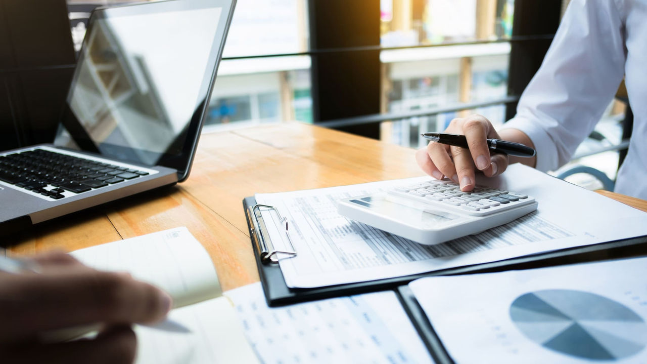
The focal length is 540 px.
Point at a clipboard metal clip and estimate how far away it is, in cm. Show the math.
Location: (264, 236)
Edge pixels: (261, 204), (277, 261)
Span in the image = √((277 - 261)² + (261 - 204)²) = 59 px
True span ≈ 5.1 cm
Distance = focal length · true span / span in the image = 540 · 5.1 / 59 = 46.7 cm
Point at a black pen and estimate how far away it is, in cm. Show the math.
Location: (490, 144)
Edge pixels: (420, 134), (536, 152)
Span in the image = √((536 - 420)² + (152 - 134)²) = 117 px
True span ≈ 13.4 cm
Distance = focal length · true span / span in the image = 540 · 13.4 / 117 = 61.8 cm
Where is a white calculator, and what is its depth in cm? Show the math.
Location: (436, 209)
Edge pixels: (339, 211), (535, 207)
Span in the image = √((535 - 339)² + (211 - 207)²) = 196 px
True span ≈ 18.3 cm
Distance = focal length · true span / span in the image = 540 · 18.3 / 196 = 50.4 cm
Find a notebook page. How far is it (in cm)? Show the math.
Location: (161, 263)
Edge pixels: (73, 251), (217, 277)
Span in the image = √((217 - 73)² + (277 - 251)²) = 146 px
True span ≈ 11.9 cm
Distance = focal length · true span / span in the image = 540 · 11.9 / 146 = 44.0 cm
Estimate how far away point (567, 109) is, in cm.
86.4
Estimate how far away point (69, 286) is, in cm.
29.3
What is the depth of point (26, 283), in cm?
28.7
